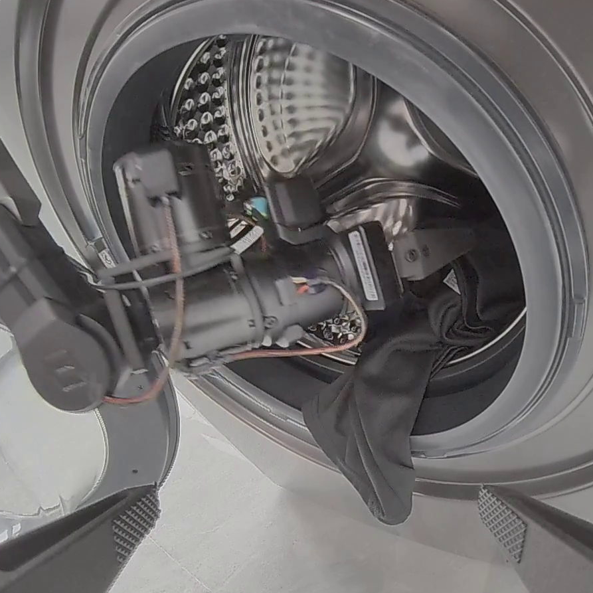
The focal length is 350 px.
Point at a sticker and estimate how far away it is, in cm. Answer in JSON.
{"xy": [368, 285], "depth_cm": 20.3}
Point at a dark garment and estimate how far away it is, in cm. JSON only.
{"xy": [359, 420], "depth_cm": 26.8}
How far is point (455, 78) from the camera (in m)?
0.079
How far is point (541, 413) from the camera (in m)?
0.154
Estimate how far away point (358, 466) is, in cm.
25.6
